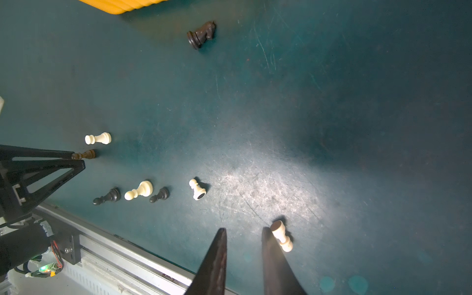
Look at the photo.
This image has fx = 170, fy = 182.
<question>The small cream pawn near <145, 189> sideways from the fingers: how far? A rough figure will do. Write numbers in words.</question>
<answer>Fourteen centimetres to the left</answer>
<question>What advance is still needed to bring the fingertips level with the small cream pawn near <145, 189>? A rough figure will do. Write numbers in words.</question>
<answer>Twelve centimetres</answer>
